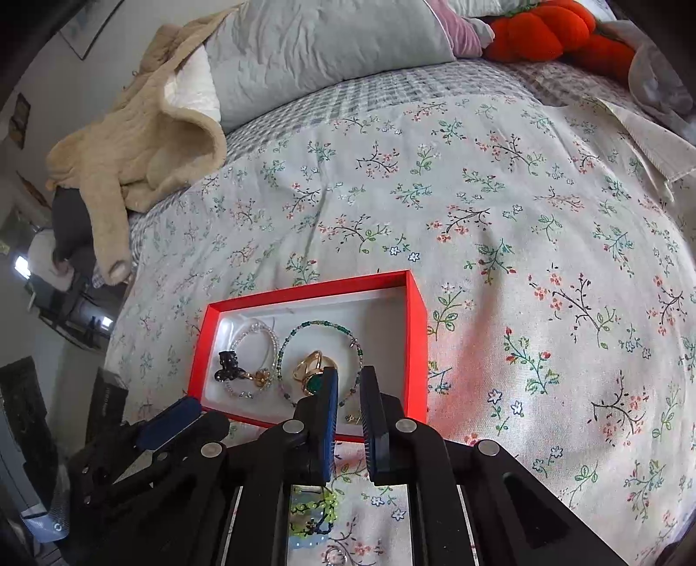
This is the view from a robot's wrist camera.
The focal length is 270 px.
The spot at pixel 558,342 appears at a camera distance of 14 centimetres.
Between the spot at pixel 317,316 and the spot at pixel 233,443, the nearer to the camera turns out to be the spot at pixel 317,316.
Looking through the camera, the spot at pixel 300,459 is about 7 centimetres away.
Between the spot at pixel 393,322 and the spot at pixel 321,128, the object deeper in the scene is the spot at pixel 321,128.
In this image, the depth of the spot at pixel 295,352 is roughly 18 centimetres.
A string stretched from the spot at pixel 300,459 to the spot at pixel 393,322 would measure 10 centimetres.
